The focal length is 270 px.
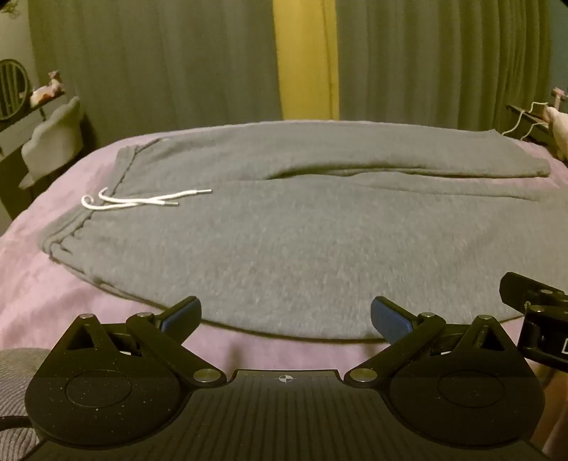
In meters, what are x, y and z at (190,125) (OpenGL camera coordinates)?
(-0.486, 0.571, -1.203)

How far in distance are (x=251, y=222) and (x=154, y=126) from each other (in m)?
1.259

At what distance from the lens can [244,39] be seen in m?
0.922

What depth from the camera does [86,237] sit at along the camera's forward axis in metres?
0.288

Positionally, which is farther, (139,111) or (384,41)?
(139,111)

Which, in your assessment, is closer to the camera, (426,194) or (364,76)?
(426,194)

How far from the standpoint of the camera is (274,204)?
0.327 m

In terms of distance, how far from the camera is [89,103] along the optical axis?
1.075 m

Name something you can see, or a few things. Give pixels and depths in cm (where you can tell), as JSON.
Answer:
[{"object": "white drawstring", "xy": [141, 200], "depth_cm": 34.7}, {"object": "chair", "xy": [53, 141]}, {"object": "pink bed cover", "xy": [53, 277]}]

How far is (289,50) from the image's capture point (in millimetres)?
956

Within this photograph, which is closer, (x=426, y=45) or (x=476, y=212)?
(x=476, y=212)

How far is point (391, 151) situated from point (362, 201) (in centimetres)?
19.4

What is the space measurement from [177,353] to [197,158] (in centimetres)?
45.2

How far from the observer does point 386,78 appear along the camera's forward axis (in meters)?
1.030

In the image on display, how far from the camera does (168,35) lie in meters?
0.883

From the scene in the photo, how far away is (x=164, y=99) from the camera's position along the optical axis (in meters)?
1.106

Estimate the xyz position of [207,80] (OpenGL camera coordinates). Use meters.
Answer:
(-0.373, 0.742, -1.049)

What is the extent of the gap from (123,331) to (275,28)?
1246 mm
